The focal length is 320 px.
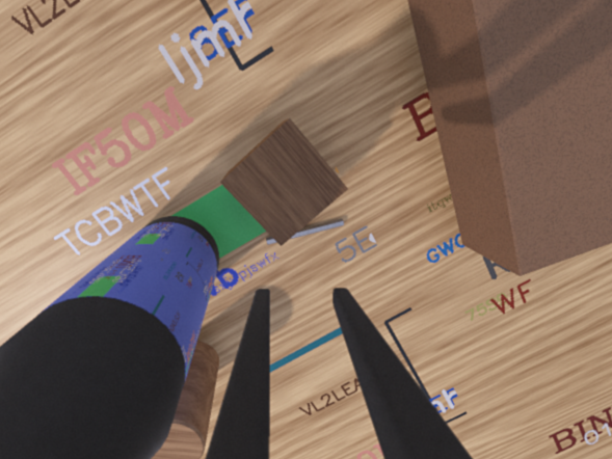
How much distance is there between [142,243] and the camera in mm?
145

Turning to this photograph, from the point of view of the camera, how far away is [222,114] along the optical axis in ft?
0.60

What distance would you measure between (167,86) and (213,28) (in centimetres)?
4.0

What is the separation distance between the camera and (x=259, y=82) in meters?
0.18

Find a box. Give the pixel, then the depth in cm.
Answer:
(561, 107), 15.6 cm

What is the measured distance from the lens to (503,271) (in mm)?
240

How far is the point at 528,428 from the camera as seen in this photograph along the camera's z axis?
0.29 metres

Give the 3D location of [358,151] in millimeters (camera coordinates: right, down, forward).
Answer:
(30, -48, 200)

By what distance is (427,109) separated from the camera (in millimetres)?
199

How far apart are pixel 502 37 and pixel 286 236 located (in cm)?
12.7

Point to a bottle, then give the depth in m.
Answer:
(94, 366), 0.077 m

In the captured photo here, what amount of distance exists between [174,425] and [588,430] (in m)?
0.34

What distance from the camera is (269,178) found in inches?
6.02

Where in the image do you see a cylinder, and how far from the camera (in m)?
(191,413), 0.167 m

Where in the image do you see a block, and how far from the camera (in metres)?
(284, 182), 0.155 metres

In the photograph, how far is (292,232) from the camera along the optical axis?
0.533 ft

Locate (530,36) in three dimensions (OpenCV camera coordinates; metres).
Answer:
(0.093, -0.082, 0.145)
